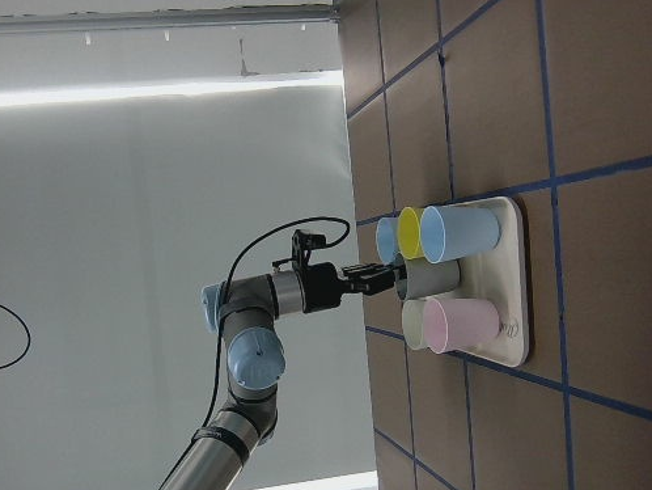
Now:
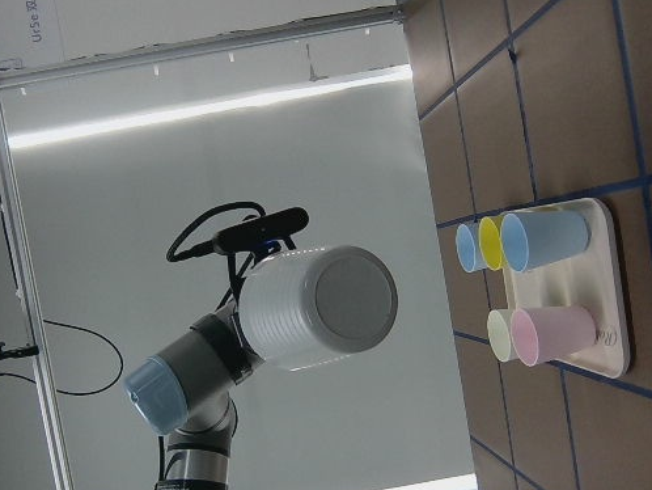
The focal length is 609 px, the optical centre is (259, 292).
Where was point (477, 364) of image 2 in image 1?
[385, 358]
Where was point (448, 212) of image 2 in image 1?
[369, 210]
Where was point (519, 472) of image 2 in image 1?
[418, 461]
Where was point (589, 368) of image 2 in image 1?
[491, 358]
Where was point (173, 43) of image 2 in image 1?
[107, 14]
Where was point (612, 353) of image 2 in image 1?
[513, 343]
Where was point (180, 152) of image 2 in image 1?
[103, 133]
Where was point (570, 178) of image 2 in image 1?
[486, 179]
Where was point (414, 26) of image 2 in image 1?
[348, 26]
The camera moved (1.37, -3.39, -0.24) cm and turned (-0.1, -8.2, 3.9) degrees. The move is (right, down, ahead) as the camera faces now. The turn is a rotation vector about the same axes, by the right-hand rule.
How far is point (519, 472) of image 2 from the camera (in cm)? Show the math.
Same point in image 1: (418, 461)
Lens distortion: small
Corrected for the turn = (418, 461) rotated by (0.1, 8.2, -3.9) degrees = (527, 454)
Shift in y = 454 - 472 = -18 px
Pixels from centre = 454 - 292 = 162 px
Depth = (focal length × move down - pixels from centre × move ahead) / shift = (609 × (-3.39) - 162 × (-0.24)) / (-18) = (-2064.51 - (-38.88)) / (-18) = -2025.63 / (-18) = 112.5 cm
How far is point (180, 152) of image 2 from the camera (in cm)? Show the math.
Same point in image 1: (103, 133)
Lens distortion: small
Corrected for the turn = (103, 133) rotated by (0.1, 8.2, -3.9) degrees = (183, 144)
Shift in y = 144 - 152 = -8 px, too small to triangulate
Depth by eye ≈ 261.4 cm
